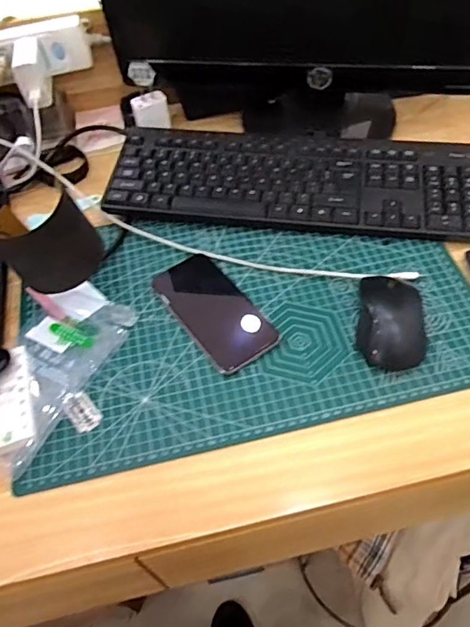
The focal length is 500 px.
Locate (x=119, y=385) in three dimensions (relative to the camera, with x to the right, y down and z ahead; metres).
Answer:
(-0.104, 0.065, 0.449)

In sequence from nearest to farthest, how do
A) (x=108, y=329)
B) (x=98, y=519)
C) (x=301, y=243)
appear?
1. (x=98, y=519)
2. (x=108, y=329)
3. (x=301, y=243)

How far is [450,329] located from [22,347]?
400 millimetres

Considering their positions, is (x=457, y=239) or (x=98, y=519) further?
(x=457, y=239)

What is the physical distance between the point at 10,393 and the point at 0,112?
42.2 cm

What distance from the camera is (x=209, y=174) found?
0.576 meters

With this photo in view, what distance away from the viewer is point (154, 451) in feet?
1.334

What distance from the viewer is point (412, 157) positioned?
0.568m

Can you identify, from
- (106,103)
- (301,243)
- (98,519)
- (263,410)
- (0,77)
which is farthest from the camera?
(106,103)

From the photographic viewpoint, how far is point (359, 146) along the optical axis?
59.0 centimetres

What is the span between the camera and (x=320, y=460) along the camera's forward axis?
0.399 meters

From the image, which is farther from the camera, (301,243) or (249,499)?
(301,243)

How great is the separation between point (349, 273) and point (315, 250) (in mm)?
48

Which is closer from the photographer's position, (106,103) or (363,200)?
(363,200)

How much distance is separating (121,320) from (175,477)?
17.3cm

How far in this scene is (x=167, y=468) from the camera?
400mm

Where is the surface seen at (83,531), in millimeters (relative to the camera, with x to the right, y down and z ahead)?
(-116, 167, 377)

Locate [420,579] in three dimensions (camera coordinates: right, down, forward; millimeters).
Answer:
(219, 314, 565)

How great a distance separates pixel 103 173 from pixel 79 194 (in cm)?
5.5

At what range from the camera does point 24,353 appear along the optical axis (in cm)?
46.1

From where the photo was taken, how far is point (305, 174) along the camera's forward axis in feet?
1.850

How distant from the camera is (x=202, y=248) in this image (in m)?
0.541

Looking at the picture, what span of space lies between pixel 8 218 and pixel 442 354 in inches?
16.95
